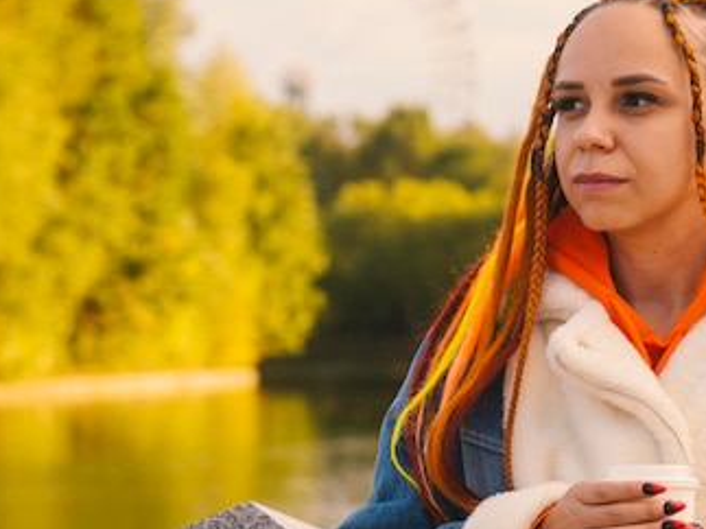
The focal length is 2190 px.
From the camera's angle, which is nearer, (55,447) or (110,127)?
(55,447)

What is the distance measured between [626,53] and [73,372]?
160 ft

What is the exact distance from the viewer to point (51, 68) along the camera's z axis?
49.6m

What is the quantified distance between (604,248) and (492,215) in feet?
231

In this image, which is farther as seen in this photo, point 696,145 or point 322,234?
point 322,234

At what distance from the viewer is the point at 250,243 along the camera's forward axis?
60.9 meters

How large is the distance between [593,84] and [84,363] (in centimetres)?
4897

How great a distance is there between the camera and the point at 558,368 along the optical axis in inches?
97.5

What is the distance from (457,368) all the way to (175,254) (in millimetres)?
50432

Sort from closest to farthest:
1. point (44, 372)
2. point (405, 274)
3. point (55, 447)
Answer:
point (55, 447) < point (44, 372) < point (405, 274)

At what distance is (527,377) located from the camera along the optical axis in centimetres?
256

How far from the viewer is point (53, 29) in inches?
1902

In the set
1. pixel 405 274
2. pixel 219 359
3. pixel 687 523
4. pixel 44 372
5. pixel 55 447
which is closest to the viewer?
pixel 687 523

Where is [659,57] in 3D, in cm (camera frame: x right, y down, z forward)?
(35, -23, 250)

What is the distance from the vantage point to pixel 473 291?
263 cm

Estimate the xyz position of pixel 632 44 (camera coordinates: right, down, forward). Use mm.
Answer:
(317, -249, 2494)

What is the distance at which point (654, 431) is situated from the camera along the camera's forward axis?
8.00 feet

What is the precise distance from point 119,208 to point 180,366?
586 centimetres

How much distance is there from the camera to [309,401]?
1995 inches

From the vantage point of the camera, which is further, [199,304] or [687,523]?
[199,304]

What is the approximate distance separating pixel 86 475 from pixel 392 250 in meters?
43.2

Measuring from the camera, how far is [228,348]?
189 feet

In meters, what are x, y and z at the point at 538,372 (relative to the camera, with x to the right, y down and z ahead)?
(0.22, 0.13, 2.56)
